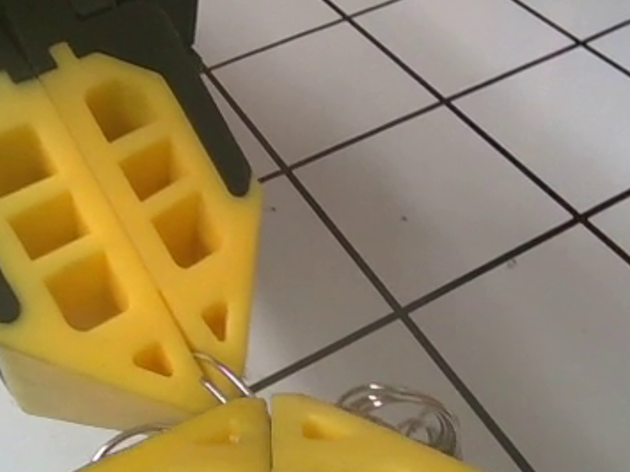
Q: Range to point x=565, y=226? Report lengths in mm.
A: ~331 mm
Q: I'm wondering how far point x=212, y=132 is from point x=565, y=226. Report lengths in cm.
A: ~24.8 cm
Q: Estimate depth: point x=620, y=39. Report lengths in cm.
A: ~42.0 cm
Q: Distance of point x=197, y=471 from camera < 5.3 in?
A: Yes
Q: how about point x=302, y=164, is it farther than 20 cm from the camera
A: Yes
